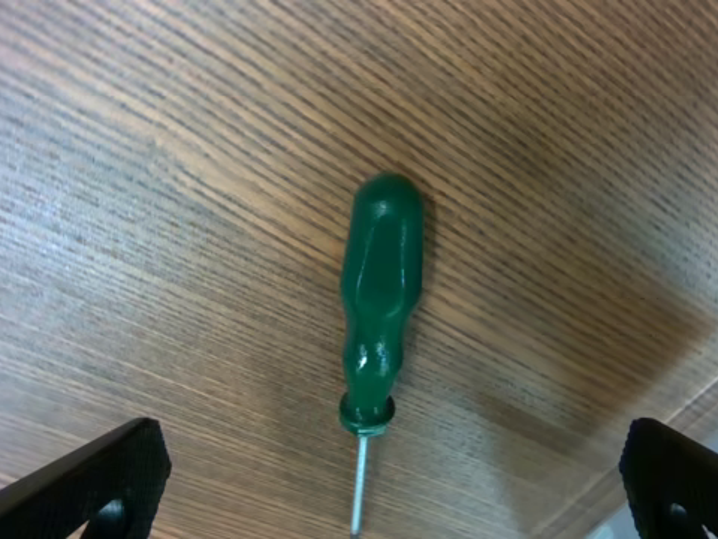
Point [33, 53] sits 4.3 inches from the camera.
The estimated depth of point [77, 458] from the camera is 3.0 inches.
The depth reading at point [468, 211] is 4.7 inches.
